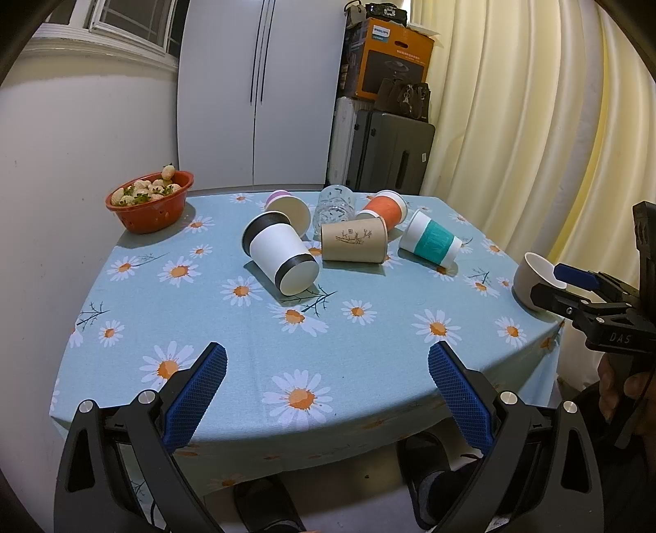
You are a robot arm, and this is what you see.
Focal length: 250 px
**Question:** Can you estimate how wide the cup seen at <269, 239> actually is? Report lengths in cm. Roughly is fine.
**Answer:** 6 centimeters

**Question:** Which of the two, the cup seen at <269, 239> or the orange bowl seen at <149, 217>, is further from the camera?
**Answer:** The orange bowl

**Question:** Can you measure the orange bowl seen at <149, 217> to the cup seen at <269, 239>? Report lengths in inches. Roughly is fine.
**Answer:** 10 inches

